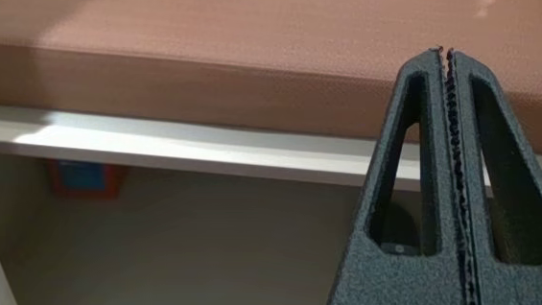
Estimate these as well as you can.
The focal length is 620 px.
Give me the depth of the brown cushion at (x=266, y=13). Report lengths in metres. Answer in JSON.
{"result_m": 0.734}
If you stretched a string from the spot at pixel (x=186, y=295) straight to the brown cushion at (x=266, y=13), how long would it be, in metres? Answer in JSON.
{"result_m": 0.468}
Tell me how far into the scene the spot at pixel (x=186, y=295) sits, measured from the camera. Report lengths in metres. Answer in JSON.
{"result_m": 0.986}
How far off is the spot at pixel (x=113, y=267) from whoever took this picture, in metres? Answer in JSON.
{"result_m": 1.026}
From the spot at pixel (x=43, y=283), how far is the spot at pixel (x=231, y=261), in metres? Answer in JSON.
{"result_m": 0.274}
Figure out whether the spot at pixel (x=231, y=261) or the spot at pixel (x=224, y=29) is nearer the camera. Answer in JSON.
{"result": "spot at pixel (x=224, y=29)"}
